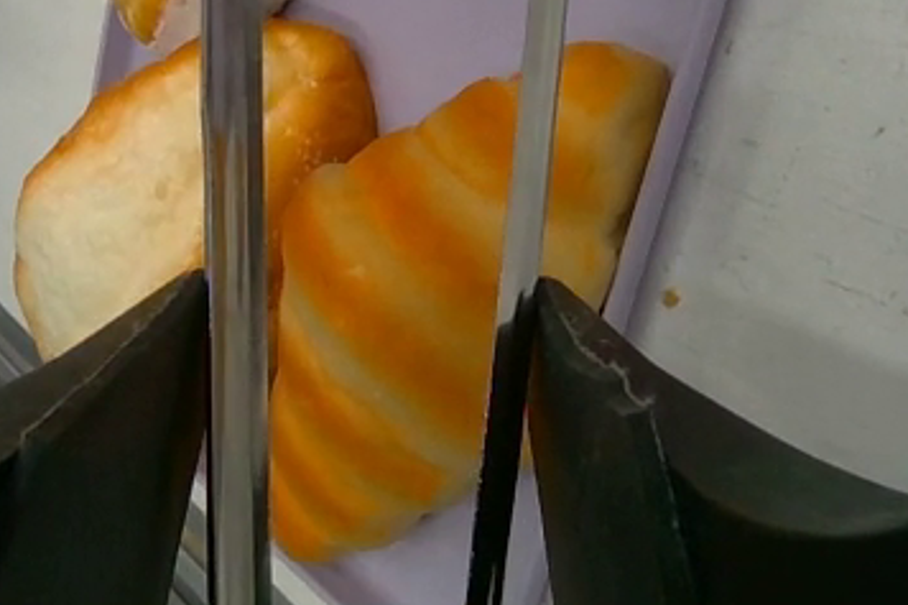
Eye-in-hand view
Operator: Would the rounded bun at (169,200) mostly fit inside a crop of the image's left half?
Robot: yes
Operator: With a horizontal ruler's zero at the left edge of the photo, which has the larger reading, the croissant at (411,328) or the rounded bun at (169,200)?
Robot: the croissant
